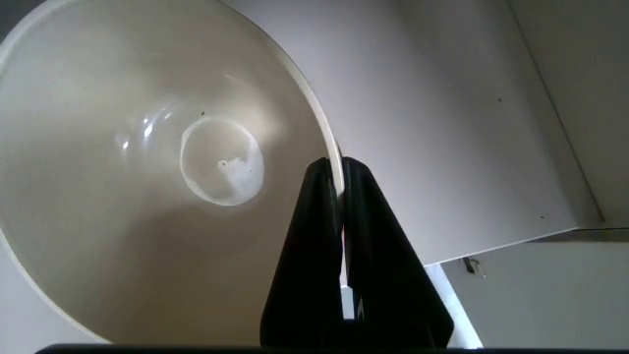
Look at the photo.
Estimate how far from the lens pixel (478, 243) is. Approximately 0.233 meters.
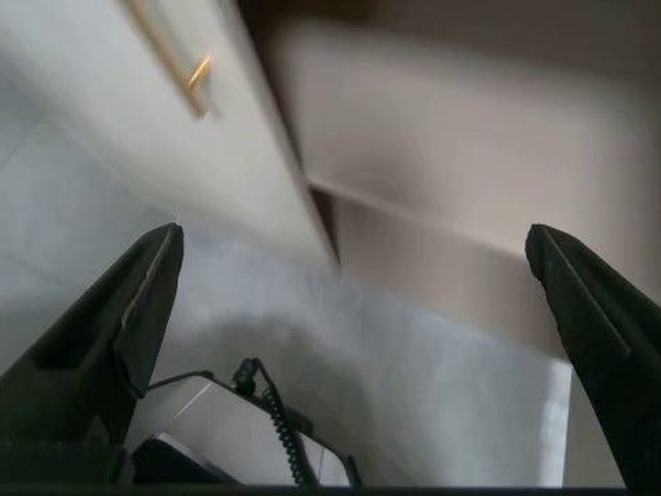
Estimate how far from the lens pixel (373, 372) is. Approximately 0.794 meters.
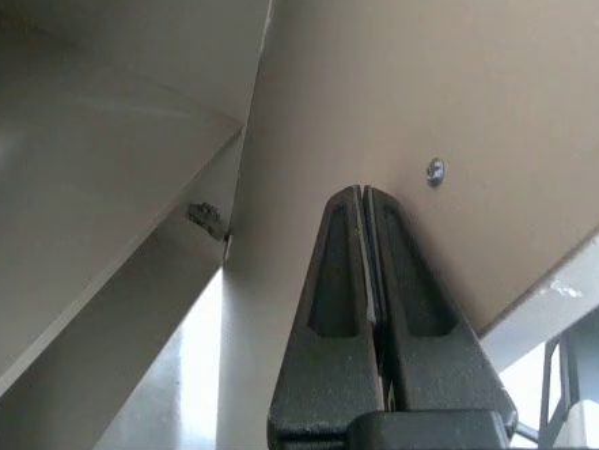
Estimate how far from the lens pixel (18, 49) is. Approximately 0.505 meters.
